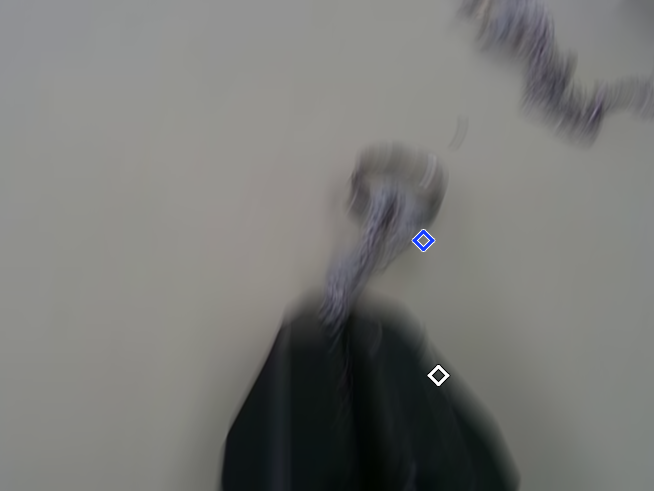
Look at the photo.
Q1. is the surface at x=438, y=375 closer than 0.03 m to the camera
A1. no

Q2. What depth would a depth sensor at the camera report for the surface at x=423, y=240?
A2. roughly 0.123 m

